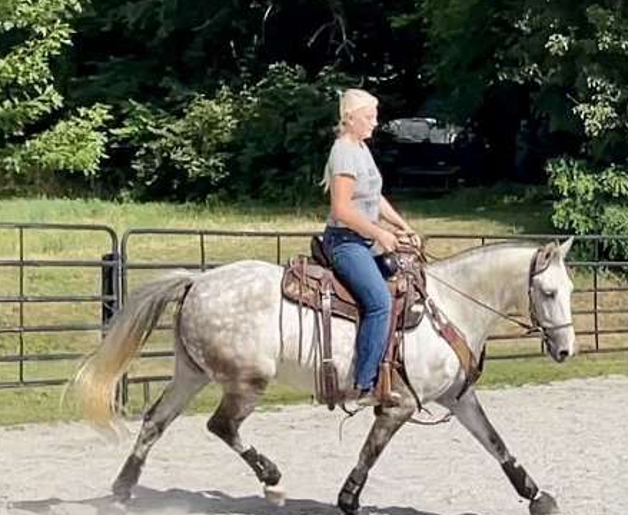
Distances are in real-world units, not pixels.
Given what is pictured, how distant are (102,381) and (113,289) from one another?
499cm

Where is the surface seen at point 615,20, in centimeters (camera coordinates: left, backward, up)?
(-462, -2308, 362)

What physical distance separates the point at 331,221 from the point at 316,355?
682 millimetres

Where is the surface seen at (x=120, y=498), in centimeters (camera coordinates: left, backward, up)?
(100, -785, -125)

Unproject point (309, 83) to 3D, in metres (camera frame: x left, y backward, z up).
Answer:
(0.09, -33.54, 3.84)

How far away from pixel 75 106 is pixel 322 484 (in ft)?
89.7

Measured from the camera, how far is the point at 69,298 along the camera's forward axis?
12661mm

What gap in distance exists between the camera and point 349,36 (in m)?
35.9

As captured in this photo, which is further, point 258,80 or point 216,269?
point 258,80

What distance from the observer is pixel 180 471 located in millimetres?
9624

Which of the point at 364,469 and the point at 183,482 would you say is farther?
the point at 183,482

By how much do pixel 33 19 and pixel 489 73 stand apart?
14901 millimetres

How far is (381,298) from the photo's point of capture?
7558mm

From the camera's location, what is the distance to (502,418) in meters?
12.4

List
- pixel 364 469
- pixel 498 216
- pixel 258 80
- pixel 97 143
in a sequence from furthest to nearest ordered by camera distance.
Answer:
pixel 258 80 > pixel 498 216 > pixel 97 143 > pixel 364 469

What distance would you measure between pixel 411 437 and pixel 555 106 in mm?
15309

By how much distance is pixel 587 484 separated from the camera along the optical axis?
8976mm

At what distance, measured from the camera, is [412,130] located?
3509 cm

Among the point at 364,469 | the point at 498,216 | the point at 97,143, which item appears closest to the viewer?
the point at 364,469

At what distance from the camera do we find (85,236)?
24.3m

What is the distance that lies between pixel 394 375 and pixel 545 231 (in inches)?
743

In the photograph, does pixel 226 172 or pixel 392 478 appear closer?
pixel 392 478

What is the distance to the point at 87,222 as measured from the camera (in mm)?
26728
